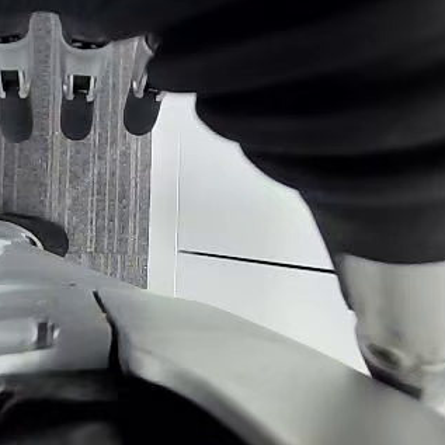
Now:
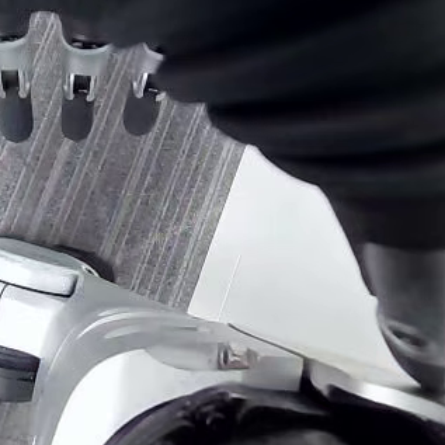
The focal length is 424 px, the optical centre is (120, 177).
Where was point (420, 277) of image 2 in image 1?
on the gripper
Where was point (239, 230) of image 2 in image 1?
[172, 137]
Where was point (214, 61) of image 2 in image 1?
on the gripper
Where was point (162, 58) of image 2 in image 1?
on the gripper
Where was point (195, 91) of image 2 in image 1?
on the gripper
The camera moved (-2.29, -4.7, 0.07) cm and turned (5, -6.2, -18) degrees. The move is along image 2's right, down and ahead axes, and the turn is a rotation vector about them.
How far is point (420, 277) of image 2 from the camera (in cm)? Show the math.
Match in image 1: it moves with the camera, so can't triangulate
Depth by eye ≈ 9.7 cm
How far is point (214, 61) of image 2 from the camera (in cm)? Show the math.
Match in image 1: it moves with the camera, so can't triangulate
Depth by eye ≈ 6.4 cm
